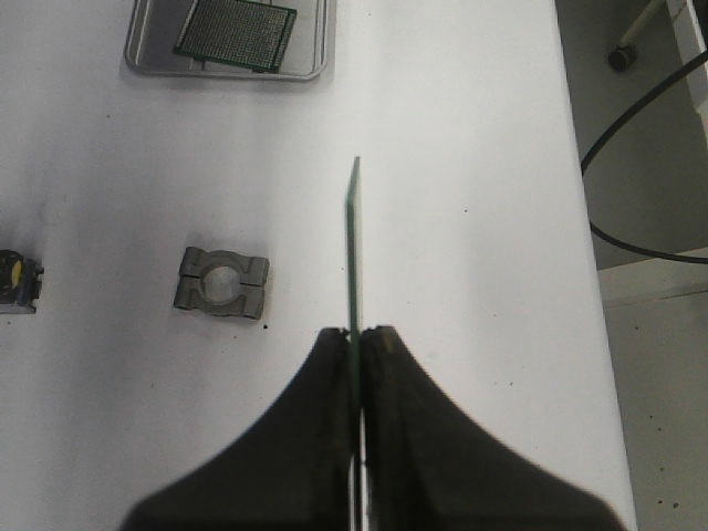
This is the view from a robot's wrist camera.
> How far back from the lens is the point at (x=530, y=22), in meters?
0.422 m.
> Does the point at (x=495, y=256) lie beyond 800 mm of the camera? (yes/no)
no
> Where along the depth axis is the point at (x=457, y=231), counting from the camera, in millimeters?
The depth is 359 mm.
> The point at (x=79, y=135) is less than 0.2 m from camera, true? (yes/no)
no
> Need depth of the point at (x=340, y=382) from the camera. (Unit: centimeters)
That's 9.6 cm.
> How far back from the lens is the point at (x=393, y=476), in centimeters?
Around 7.5 cm.
